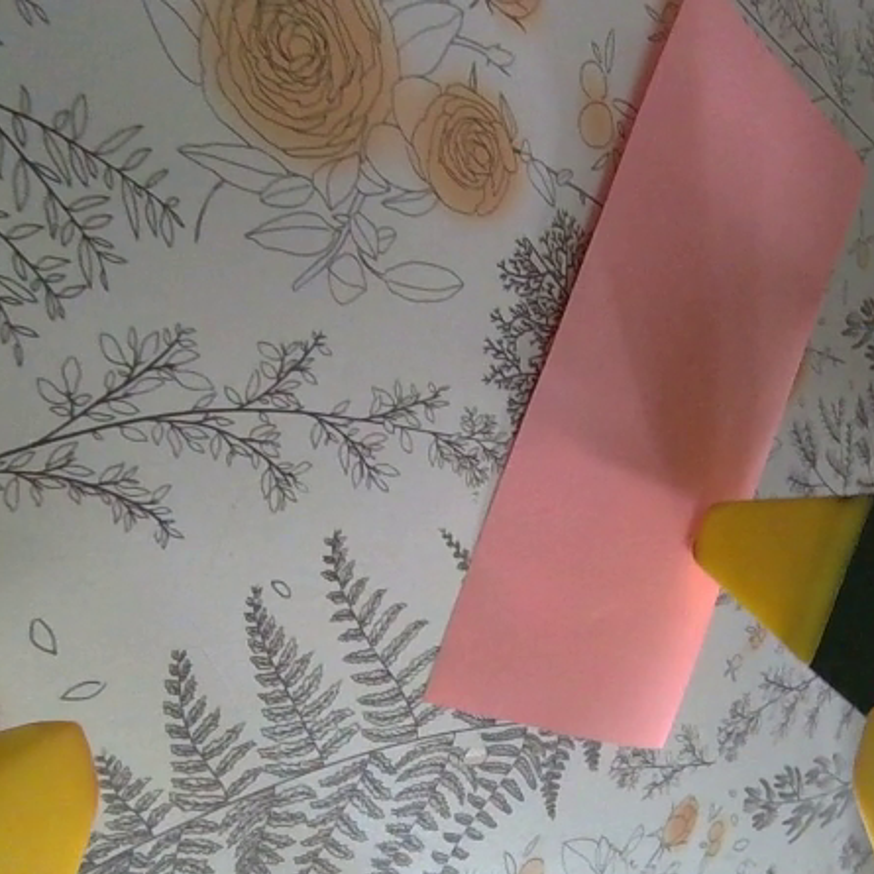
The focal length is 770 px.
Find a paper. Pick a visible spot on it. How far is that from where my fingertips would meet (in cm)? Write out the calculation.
Where the fingertips would meet: pixel (473, 752), depth ≈ 9.4 cm
Paper: pixel (584, 603), depth ≈ 20.8 cm
Forward = object depth - fingertip depth = 20.8 - 9.4 = 11.4 cm
Right of the fingertips ≈ 3.2 cm
Down from the fingertips ≈ 0.1 cm
Distance = sqrt(forward^2 + right^2 + down^2) = sqrt(11.4^2 + 3.2^2 + 0.1^2) = 11.8 cm
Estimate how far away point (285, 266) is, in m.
0.14
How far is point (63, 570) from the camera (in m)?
0.13
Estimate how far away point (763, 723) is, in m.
0.29
